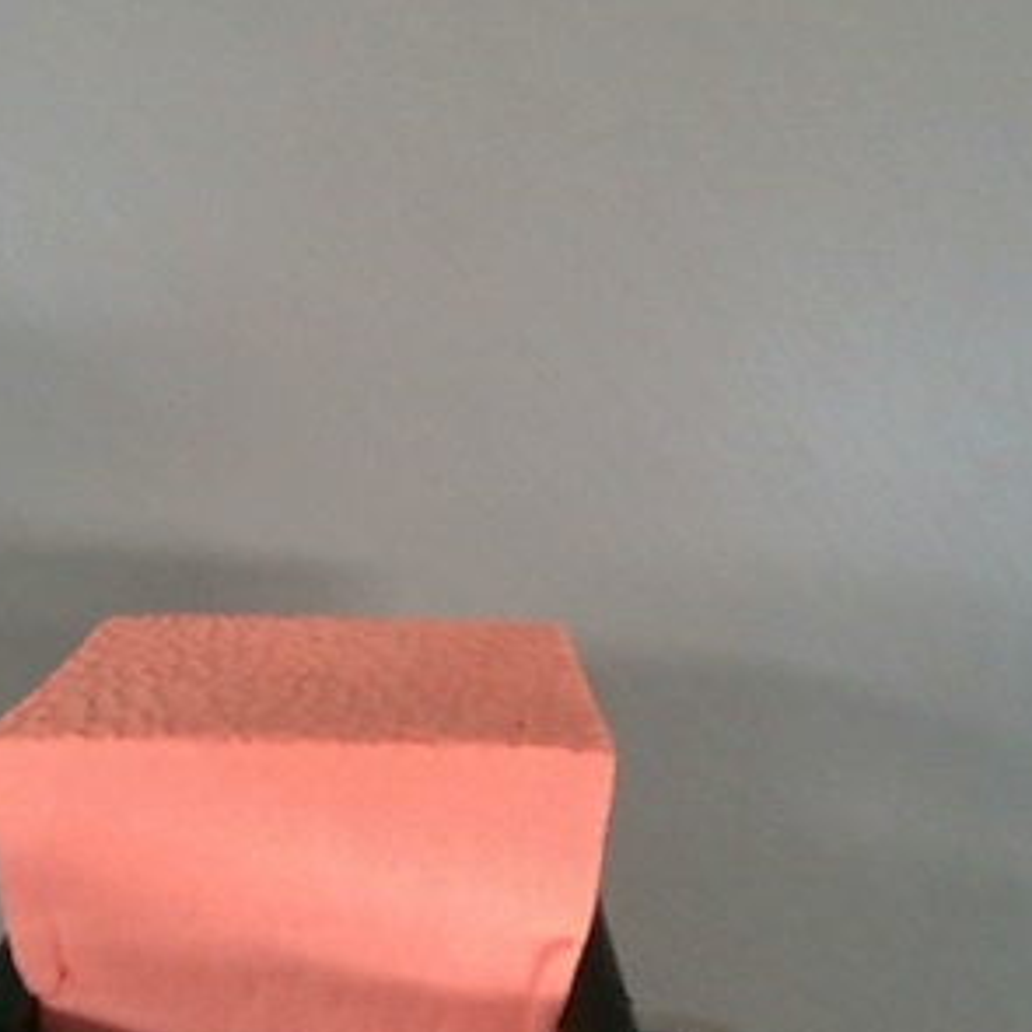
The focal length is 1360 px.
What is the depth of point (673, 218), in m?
0.25
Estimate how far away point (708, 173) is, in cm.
24.6
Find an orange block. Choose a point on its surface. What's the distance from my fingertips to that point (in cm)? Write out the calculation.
Where the fingertips would meet: pixel (317, 996), depth ~ 16.4 cm
Orange block: pixel (295, 851), depth ~ 12.2 cm
Ahead = object depth - fingertip depth = 12.2 - 16.4 = -4.2 cm
Right of the fingertips ~ 0.1 cm
Down from the fingertips ~ -2.9 cm
Total distance = sqrt(ahead**2 + right**2 + down**2) = sqrt((-4.2)**2 + 0.1**2 + (-2.9)**2) = 5.1 cm
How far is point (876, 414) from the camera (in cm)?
24.7
